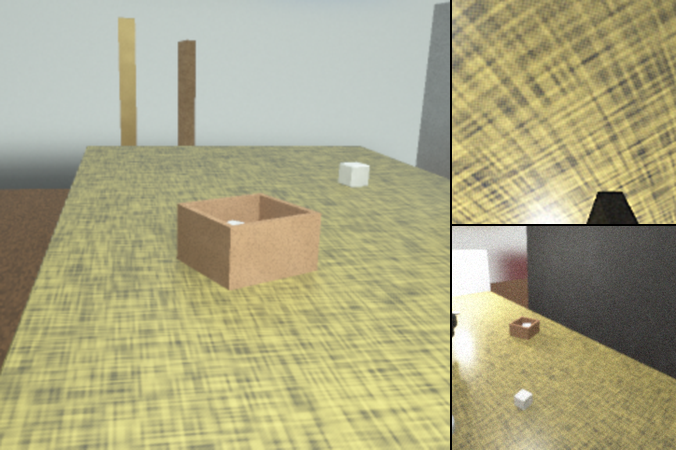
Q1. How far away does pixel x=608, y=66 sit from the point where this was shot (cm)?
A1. In this image, the depth of pixel x=608, y=66 is roughly 12.3 centimeters.

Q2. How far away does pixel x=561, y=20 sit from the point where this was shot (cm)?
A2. In this image, the depth of pixel x=561, y=20 is roughly 11.0 centimeters.

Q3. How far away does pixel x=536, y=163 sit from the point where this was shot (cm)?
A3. In this image, the depth of pixel x=536, y=163 is roughly 14.1 centimeters.

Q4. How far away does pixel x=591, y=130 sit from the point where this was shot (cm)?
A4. In this image, the depth of pixel x=591, y=130 is roughly 13.8 centimeters.

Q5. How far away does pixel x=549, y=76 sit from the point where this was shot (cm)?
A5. In this image, the depth of pixel x=549, y=76 is roughly 12.0 centimeters.

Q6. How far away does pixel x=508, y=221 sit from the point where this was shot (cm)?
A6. In this image, the depth of pixel x=508, y=221 is roughly 15.8 centimeters.

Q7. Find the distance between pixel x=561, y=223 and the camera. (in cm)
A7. As far as I can tell, pixel x=561, y=223 is 16.7 centimeters from the camera.

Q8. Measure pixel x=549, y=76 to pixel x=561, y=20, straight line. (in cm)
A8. A straight line from pixel x=549, y=76 to pixel x=561, y=20 would be 2.3 centimeters long.

